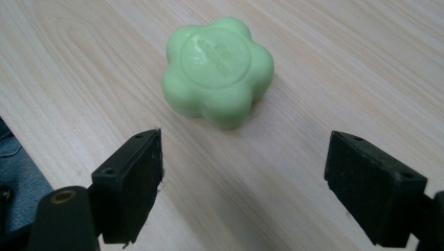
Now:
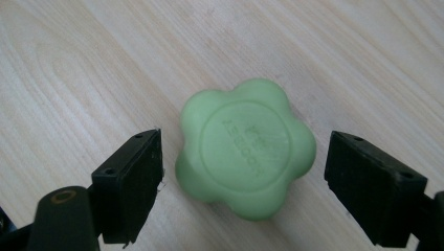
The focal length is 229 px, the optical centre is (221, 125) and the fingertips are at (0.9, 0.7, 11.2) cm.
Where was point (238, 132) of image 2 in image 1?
[209, 48]
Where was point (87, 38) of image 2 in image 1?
[96, 13]
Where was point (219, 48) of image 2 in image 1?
[200, 16]
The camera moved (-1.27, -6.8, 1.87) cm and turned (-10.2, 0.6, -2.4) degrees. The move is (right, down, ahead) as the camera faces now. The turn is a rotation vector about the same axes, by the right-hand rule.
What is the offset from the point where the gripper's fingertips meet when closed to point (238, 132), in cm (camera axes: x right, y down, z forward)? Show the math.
Match in image 1: (209, 48)
Lens distortion: small
Corrected for the turn = (209, 48) rotated by (10.2, -0.6, 2.4) degrees = (210, -1)
Shift in y = -1 - 132 = -133 px
Pixels from centre = -1 - 125 = -126 px
Depth = (focal length * move down - pixels from centre * move ahead) / shift = (229 * (-6.8) - (-126) * 1.87) / (-133) = (-1557.2 - (-235.62)) / (-133) = -1321.58 / (-133) = 9.9 cm
Right of the camera = (x - centre x) * depth / focal length = (238 - 221) * 9.9 / 229 = 0.7 cm
Down from the camera = (y - centre y) * depth / focal length = (132 - 125) * 9.9 / 229 = 0.3 cm
From the fingertips = (right, down, depth) - fingertips = (0.7, 0.3, 9.9) - (0.9, 0.7, 11.2) = (-0.2, -0.4, -1.3) cm
Is that point where the fingertips would close? yes
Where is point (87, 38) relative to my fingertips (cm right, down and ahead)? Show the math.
Match in image 1: (96, 13)
Lens distortion: small
Corrected for the turn = (96, 13) rotated by (10.2, -0.6, 2.4) degrees = (84, -50)
Shift in y = -50 - 38 = -88 px
Pixels from centre = -50 - 125 = -175 px
Depth = (focal length * move down - pixels from centre * move ahead) / shift = (229 * (-6.8) - (-175) * 1.87) / (-88) = (-1557.2 - (-327.25)) / (-88) = -1229.95 / (-88) = 14.0 cm
Right of the camera = (x - centre x) * depth / focal length = (87 - 221) * 14.0 / 229 = -8.2 cm
Down from the camera = (y - centre y) * depth / focal length = (38 - 125) * 14.0 / 229 = -5.3 cm
From the fingertips = (right, down, depth) - fingertips = (-8.2, -5.3, 14.0) - (0.9, 0.7, 11.2) = (-9.1, -6.0, 2.8) cm
Is that point where the fingertips would close? no
